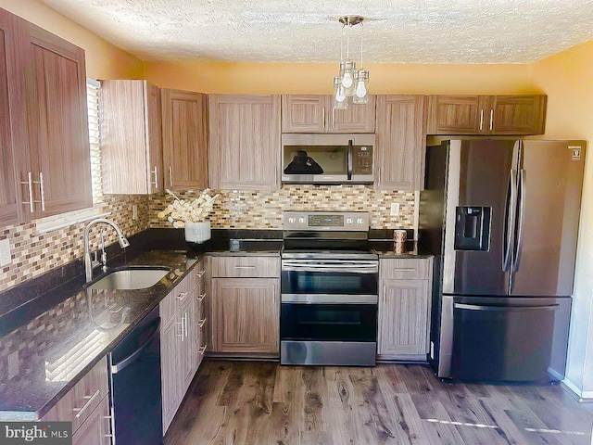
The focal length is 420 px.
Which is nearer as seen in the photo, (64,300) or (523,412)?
(64,300)

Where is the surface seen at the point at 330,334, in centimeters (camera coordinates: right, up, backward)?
(26, -87, -330)

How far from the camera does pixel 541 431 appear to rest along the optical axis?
2.55m

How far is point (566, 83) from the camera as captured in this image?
3.09 meters

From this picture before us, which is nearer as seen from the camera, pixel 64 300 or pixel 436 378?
pixel 64 300

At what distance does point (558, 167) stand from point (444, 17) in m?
1.32

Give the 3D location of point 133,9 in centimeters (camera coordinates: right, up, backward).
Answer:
(-88, 115, -230)

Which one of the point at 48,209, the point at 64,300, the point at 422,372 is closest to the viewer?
the point at 48,209

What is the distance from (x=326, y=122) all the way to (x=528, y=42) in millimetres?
1480

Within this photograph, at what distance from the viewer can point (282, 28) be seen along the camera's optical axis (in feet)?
8.52

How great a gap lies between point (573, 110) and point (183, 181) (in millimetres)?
2877

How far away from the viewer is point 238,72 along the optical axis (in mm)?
3629

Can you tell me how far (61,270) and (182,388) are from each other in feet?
3.43

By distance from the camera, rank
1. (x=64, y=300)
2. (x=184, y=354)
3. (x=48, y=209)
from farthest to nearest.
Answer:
(x=184, y=354) → (x=64, y=300) → (x=48, y=209)

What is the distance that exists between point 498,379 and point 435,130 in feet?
6.33

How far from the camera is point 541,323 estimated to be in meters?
3.02

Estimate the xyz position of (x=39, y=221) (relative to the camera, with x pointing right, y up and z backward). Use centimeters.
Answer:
(-131, 1, -216)

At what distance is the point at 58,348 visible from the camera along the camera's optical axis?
5.18 ft

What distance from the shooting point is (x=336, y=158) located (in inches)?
132

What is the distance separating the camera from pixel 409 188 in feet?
11.2

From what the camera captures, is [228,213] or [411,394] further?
[228,213]

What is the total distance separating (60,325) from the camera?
1.79m

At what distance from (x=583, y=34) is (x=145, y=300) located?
306cm
